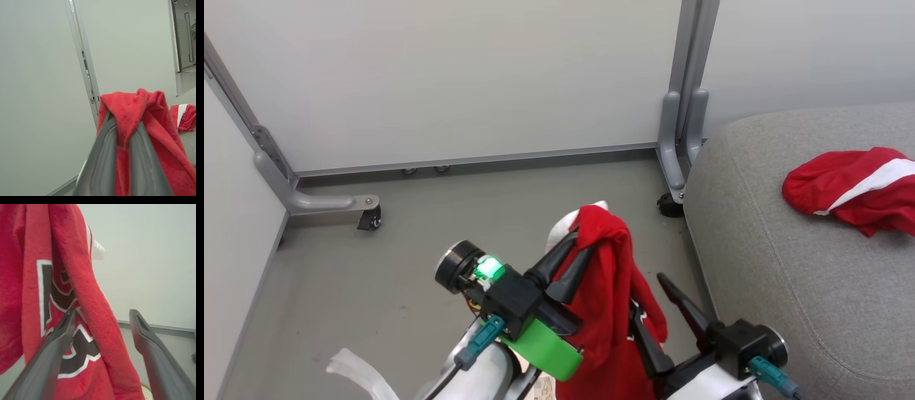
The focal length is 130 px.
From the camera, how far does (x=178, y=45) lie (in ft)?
12.110

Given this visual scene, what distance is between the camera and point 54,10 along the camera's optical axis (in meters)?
0.717

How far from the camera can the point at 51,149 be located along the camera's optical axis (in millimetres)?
764

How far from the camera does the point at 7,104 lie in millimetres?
654

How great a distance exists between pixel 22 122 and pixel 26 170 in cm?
23.9

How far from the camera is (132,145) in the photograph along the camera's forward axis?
0.068m

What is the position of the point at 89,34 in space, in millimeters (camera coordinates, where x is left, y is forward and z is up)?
(50, 824, 393)

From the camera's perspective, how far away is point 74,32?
78.2 cm

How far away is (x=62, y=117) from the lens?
78.1cm

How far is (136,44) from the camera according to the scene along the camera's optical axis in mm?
1014

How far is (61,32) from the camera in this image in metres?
0.745

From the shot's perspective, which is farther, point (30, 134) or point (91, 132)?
point (91, 132)

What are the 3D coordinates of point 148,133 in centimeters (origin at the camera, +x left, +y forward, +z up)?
(-3.2, 8.0, -2.2)

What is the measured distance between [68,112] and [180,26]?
4.675 m

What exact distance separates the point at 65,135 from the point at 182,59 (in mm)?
4580

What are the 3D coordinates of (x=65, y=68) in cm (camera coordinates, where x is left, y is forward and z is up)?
(17.9, 77.1, 16.4)

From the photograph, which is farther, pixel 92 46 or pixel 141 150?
pixel 92 46

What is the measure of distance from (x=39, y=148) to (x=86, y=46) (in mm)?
623

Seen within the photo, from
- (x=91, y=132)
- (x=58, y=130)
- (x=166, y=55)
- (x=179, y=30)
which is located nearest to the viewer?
(x=58, y=130)

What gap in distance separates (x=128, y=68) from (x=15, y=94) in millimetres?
724

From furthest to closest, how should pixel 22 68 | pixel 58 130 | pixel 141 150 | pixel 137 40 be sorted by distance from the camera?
1. pixel 137 40
2. pixel 58 130
3. pixel 22 68
4. pixel 141 150

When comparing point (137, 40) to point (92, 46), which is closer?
point (92, 46)

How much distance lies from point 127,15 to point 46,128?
0.940 metres
